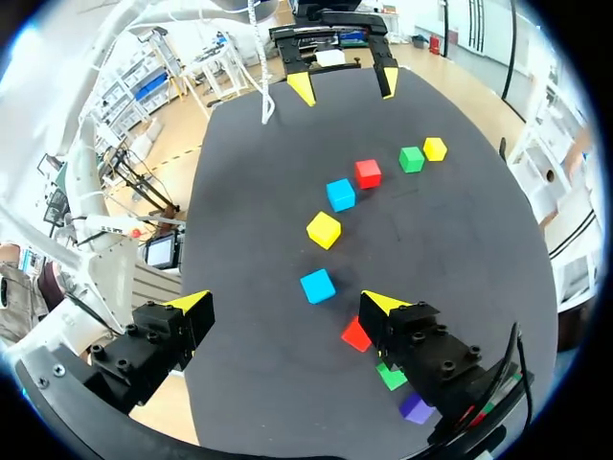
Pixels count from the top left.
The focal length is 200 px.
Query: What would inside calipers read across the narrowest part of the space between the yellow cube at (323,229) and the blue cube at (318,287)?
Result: 33 mm
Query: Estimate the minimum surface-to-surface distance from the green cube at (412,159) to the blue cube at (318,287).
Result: 202 mm
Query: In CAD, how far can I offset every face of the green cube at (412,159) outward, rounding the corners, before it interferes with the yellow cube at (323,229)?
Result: 149 mm
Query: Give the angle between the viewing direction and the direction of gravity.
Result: 27°
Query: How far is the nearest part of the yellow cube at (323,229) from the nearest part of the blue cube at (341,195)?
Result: 21 mm
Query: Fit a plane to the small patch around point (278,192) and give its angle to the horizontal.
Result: 0°
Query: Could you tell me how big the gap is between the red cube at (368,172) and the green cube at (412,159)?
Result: 51 mm
